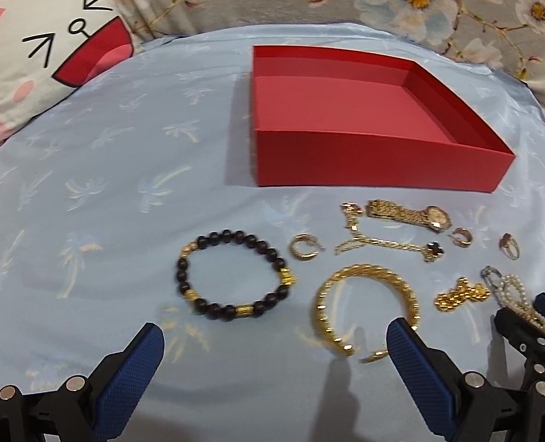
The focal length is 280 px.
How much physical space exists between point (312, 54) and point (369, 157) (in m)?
0.236

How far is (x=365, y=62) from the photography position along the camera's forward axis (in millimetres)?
348

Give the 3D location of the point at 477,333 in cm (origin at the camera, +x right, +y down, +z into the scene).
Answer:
(13.0, 6.9, 13.5)

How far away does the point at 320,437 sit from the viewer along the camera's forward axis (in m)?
0.104

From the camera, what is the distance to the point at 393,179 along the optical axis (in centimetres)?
21.1

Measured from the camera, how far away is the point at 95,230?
181 mm

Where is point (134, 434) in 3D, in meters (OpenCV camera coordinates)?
(-0.069, 0.105, 0.098)

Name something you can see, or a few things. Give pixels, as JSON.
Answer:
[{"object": "gold bangle", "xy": [365, 305]}, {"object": "cat-face pillow", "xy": [37, 53]}, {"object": "dark bead bracelet", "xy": [235, 274]}]

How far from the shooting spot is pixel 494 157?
190 mm

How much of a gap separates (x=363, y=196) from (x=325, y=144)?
0.174ft

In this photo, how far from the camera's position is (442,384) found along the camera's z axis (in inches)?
2.43

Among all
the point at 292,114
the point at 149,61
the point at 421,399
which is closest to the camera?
the point at 421,399

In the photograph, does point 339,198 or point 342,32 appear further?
point 342,32

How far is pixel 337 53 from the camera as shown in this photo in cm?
33.9

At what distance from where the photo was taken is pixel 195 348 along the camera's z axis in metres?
0.133

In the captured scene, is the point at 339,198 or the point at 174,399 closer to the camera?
the point at 174,399

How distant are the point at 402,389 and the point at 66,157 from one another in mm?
361

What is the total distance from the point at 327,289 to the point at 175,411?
0.349ft
